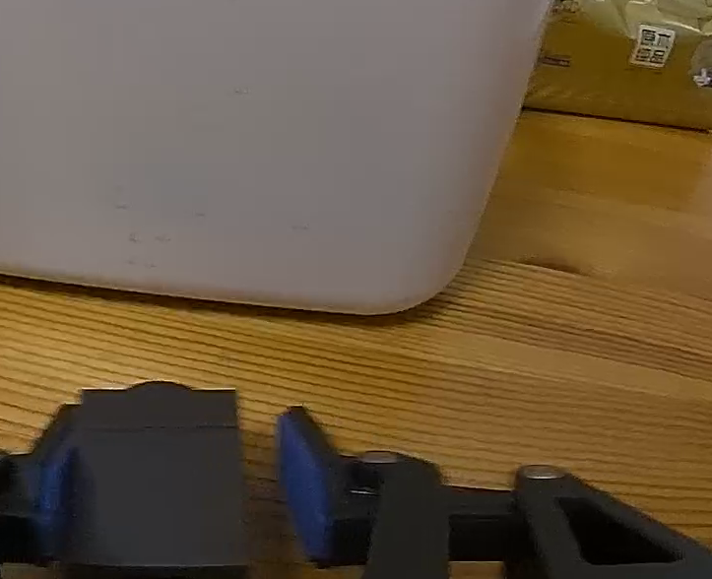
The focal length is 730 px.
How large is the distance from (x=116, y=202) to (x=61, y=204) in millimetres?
14

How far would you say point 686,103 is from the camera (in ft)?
1.081

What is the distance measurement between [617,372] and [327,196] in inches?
4.28

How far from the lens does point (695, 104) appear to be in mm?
331

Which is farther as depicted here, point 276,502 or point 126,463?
point 276,502

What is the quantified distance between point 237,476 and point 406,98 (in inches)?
3.17

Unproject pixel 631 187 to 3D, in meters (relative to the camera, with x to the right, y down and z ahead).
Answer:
(0.117, -0.040, 0.292)

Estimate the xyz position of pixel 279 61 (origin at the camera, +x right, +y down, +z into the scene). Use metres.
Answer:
(-0.014, -0.044, 0.138)

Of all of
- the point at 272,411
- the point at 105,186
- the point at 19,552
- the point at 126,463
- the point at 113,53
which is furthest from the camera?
the point at 272,411

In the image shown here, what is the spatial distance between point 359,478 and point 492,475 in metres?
0.087

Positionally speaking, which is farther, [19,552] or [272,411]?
[272,411]

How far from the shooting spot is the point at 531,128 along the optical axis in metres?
0.312

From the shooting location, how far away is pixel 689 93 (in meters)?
0.325

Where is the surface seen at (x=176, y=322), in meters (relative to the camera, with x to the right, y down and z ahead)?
(-0.049, 0.009, 0.197)

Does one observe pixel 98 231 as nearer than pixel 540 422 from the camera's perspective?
Yes

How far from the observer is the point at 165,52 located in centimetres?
13.5

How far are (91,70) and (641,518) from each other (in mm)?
126

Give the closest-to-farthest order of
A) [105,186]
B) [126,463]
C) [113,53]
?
[126,463]
[113,53]
[105,186]

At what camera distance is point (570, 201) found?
0.904 ft

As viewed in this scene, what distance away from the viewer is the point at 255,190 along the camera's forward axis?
16.4 cm

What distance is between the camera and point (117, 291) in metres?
0.201

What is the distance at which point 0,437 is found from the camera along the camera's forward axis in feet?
0.521
